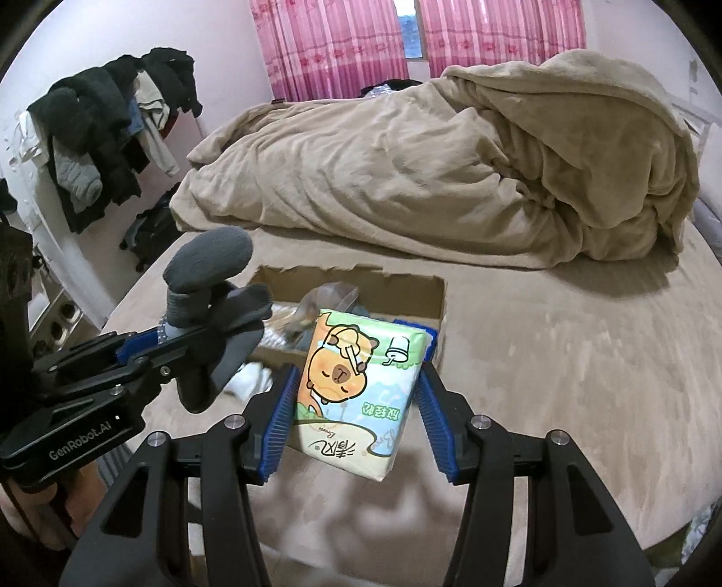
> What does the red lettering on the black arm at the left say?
The lettering is white; it reads GenRobot.AI.
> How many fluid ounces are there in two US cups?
There are 16 US fluid ounces in two US cups.
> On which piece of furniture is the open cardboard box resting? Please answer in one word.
Bed
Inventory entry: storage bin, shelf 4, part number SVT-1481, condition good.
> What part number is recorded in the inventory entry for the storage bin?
The recorded part number is SVT-1481.
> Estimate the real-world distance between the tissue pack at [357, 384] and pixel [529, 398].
Best guess: 0.254 metres.
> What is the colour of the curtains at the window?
The curtains are pink.
